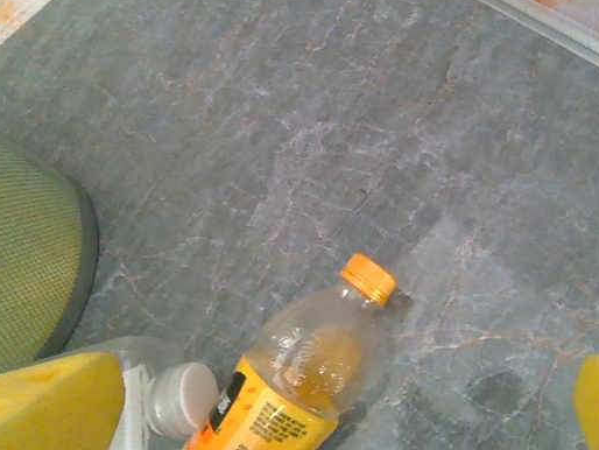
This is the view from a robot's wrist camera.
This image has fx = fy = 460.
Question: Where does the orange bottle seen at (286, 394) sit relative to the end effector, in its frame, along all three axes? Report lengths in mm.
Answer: left: 30 mm, down: 109 mm, forward: 91 mm

